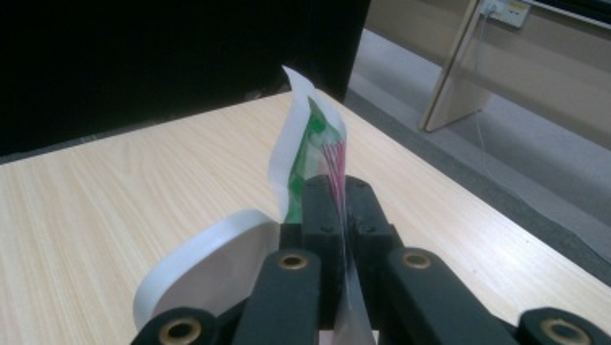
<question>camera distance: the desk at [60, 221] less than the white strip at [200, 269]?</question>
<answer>No.</answer>
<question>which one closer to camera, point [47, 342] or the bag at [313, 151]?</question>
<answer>I'd say the bag at [313, 151].</answer>
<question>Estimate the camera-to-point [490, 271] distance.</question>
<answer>Around 15.0 inches.</answer>
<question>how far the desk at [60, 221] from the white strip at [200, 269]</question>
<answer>approx 11.7 inches</answer>
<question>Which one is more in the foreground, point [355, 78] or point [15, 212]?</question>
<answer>Point [15, 212].</answer>
